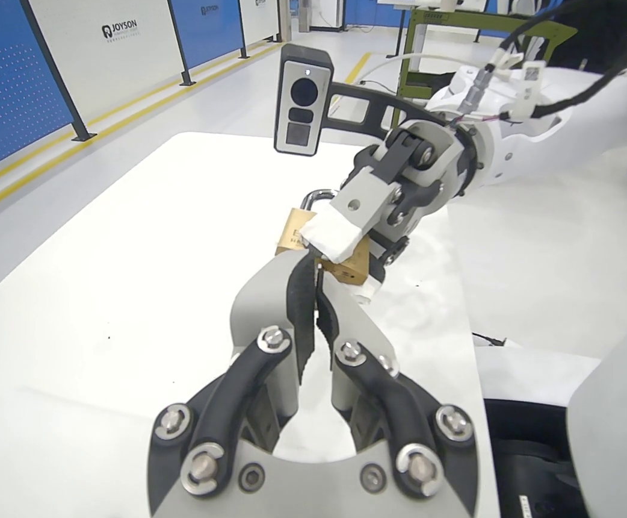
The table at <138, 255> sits 395 millimeters from the camera.
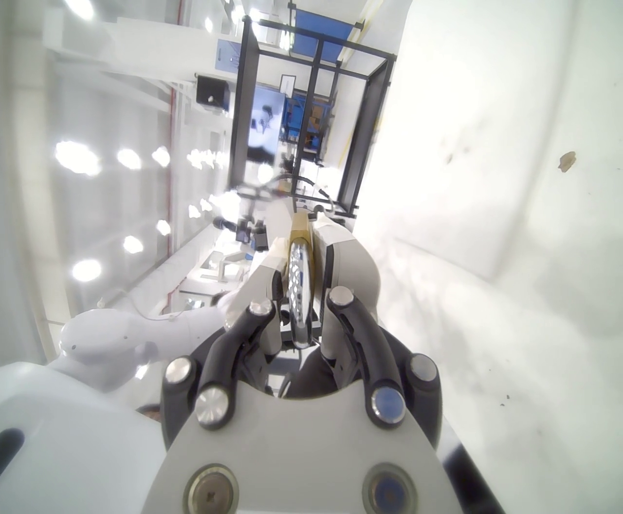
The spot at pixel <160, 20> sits 3543 millimeters from the camera.
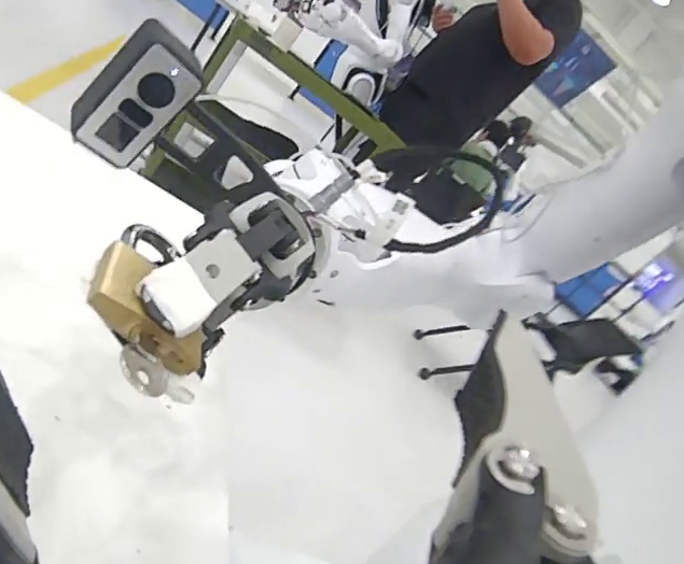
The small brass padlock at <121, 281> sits 159 millimeters from the camera.
